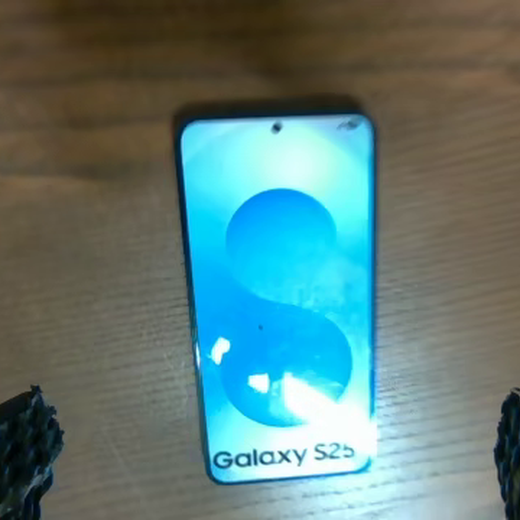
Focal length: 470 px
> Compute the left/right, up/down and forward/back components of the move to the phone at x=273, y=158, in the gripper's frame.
0.3 centimeters to the left / 2.9 centimeters up / 10.6 centimeters forward
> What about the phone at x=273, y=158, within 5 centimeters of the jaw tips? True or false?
False
